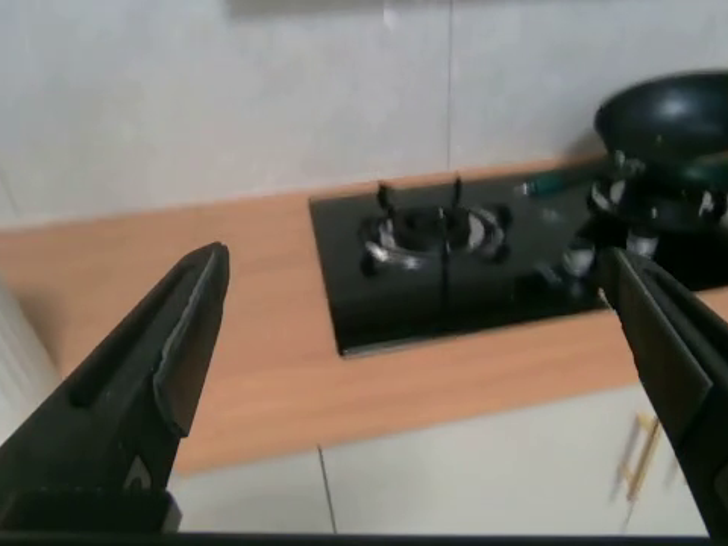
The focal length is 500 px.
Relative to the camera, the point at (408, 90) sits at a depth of 85.3 centimeters.
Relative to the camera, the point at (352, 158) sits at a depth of 90.0 centimeters.
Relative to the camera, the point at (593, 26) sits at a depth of 85.7 centimeters.
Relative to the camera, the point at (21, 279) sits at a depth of 69.9 centimeters.
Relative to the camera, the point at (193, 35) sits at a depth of 74.6 centimeters.
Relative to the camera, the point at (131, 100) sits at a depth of 78.0 centimeters.
